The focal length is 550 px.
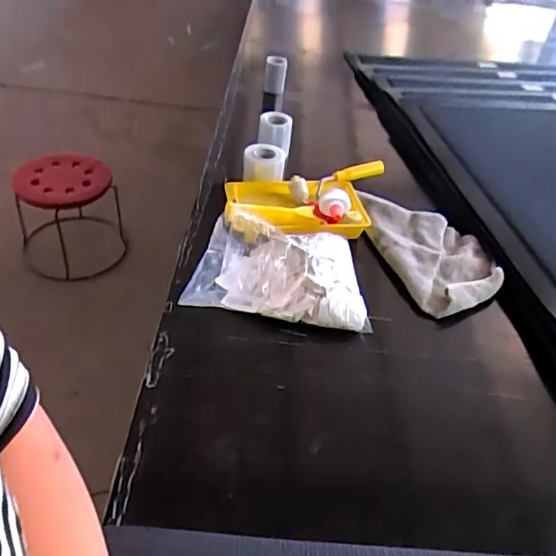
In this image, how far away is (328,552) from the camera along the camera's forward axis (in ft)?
1.509

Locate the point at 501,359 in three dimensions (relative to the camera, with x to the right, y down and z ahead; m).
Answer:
(0.265, 0.096, 0.646)

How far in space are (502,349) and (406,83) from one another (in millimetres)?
682

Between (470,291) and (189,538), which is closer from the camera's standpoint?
(189,538)

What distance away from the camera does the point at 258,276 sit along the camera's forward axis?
2.233ft

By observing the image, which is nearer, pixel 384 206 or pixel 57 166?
pixel 384 206

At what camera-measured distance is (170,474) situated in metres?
0.541

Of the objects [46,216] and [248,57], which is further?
[46,216]

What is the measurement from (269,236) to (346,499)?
1.061 feet

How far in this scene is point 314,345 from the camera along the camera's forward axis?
2.133 feet

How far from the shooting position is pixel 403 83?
3.731 feet

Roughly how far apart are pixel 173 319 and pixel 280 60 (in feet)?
1.867

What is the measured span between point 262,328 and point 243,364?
6.1 centimetres

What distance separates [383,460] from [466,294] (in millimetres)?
266

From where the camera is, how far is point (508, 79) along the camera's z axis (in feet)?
4.014

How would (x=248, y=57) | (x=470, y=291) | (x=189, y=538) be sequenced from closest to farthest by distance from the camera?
(x=189, y=538) < (x=470, y=291) < (x=248, y=57)

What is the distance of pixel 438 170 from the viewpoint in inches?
41.53

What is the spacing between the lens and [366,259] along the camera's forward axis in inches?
31.10

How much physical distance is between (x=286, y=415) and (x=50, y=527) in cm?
26.8

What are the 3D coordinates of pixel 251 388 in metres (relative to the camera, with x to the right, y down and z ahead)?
(-0.028, 0.119, 0.586)

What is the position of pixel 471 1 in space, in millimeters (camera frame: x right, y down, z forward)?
(536, -766, 1512)

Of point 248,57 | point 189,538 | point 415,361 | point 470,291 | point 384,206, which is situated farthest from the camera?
point 248,57

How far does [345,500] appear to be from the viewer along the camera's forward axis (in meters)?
0.523
